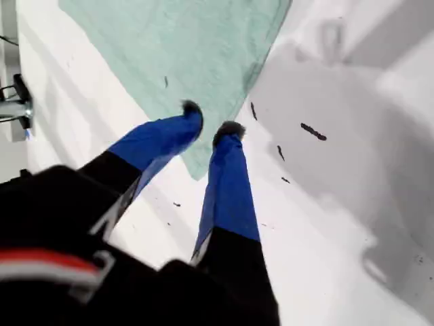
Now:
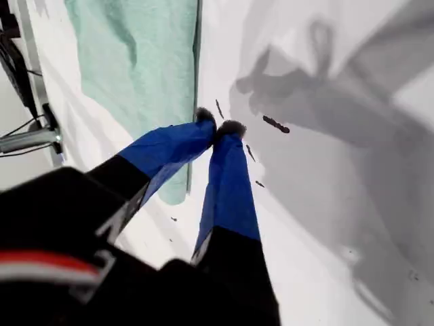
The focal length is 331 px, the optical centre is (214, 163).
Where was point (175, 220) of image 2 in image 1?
[178, 205]
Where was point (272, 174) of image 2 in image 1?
[301, 172]
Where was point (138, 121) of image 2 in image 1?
[154, 111]
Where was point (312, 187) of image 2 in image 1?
[339, 186]
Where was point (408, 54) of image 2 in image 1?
out of view
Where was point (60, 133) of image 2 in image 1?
[31, 107]
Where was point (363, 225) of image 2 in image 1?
[383, 219]
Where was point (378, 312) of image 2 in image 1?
[383, 287]
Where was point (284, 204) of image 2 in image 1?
[308, 198]
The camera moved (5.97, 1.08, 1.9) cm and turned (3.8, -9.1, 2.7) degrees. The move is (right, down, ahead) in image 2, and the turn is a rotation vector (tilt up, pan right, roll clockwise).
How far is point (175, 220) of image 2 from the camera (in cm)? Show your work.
Same point in image 1: (178, 205)
Lens distortion: small
Corrected for the turn = (178, 205) rotated by (-3.8, 9.1, -2.7) degrees = (233, 228)
Parallax in x = 233 - 175 = 58 px
Pixels from centre = 233 - 214 = 19 px
Depth = (focal length * move right - pixels from centre * move ahead) / parallax = (331 * 5.97 - 19 * 1.9) / 58 = (1976.07 - 36.1) / 58 = 1939.97 / 58 = 33.4 cm
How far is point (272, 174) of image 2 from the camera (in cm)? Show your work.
Same point in image 1: (301, 172)
Lens distortion: small
Corrected for the turn = (301, 172) rotated by (-3.8, 9.1, -2.7) degrees = (362, 190)
Parallax in x = 362 - 272 = 90 px
Pixels from centre = 362 - 214 = 148 px
Depth = (focal length * move right - pixels from centre * move ahead) / parallax = (331 * 5.97 - 148 * 1.9) / 90 = (1976.07 - 281.2) / 90 = 1694.87 / 90 = 18.8 cm
